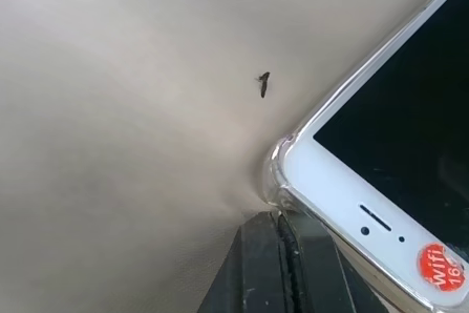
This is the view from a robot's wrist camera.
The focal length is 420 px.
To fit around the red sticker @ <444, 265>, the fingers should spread 1.2 centimetres.
